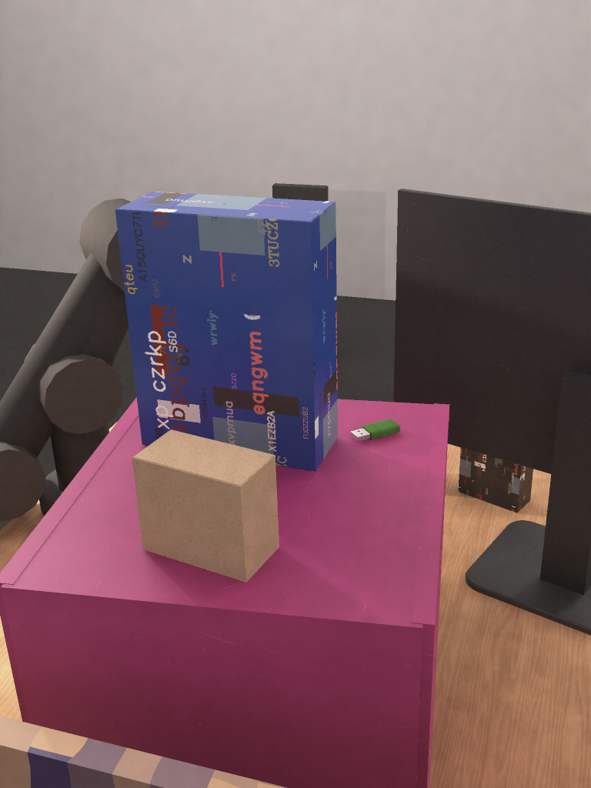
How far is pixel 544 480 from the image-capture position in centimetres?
133.7

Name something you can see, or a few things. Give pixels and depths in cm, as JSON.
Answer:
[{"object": "box", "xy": [234, 320], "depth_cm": 69.0}]

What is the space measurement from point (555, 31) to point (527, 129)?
1.322 feet

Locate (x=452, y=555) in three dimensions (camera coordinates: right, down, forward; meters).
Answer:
(0.203, 0.210, 1.176)

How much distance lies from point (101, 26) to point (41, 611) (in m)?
4.285

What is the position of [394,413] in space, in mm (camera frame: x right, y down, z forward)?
(88, 18, 812)

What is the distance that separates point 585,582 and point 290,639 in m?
0.613

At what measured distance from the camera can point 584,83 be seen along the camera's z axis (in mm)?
3795

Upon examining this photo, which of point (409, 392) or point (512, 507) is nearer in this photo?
point (409, 392)

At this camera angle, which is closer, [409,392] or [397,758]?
[397,758]

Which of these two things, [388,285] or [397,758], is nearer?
[397,758]

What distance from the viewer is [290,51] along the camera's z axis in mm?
4126

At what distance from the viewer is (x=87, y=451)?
4.069 ft

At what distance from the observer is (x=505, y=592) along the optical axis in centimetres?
109.1

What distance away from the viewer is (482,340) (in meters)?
1.066

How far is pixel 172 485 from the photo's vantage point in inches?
23.35

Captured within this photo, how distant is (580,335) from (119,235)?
54.0 centimetres

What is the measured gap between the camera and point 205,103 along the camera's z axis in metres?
4.359
